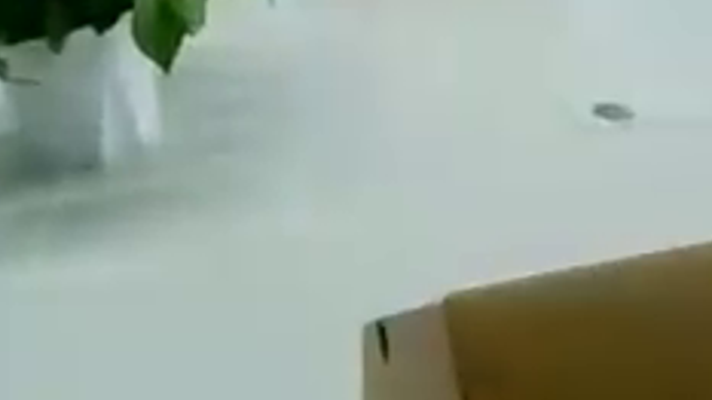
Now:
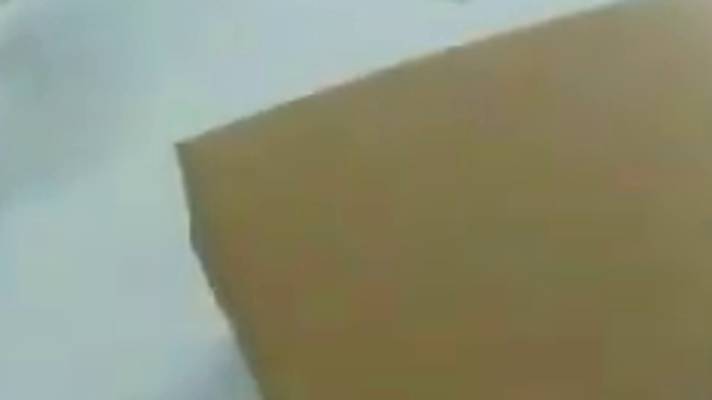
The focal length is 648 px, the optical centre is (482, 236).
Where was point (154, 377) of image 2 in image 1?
[287, 381]
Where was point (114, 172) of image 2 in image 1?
[275, 214]
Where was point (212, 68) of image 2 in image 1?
[370, 146]
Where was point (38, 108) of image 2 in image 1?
[209, 139]
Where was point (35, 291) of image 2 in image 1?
[193, 292]
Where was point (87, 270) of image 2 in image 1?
[242, 287]
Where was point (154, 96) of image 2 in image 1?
[317, 158]
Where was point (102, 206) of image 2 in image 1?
[262, 239]
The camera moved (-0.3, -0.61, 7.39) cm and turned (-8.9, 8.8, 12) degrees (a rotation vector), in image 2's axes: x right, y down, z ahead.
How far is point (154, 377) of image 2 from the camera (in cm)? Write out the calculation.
In image 1: (287, 381)
Lens distortion: too large to triangulate
Depth ≈ 23.0 cm
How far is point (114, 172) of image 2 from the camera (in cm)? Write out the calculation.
In image 1: (275, 214)
Lens distortion: too large to triangulate
Depth ≈ 32.9 cm
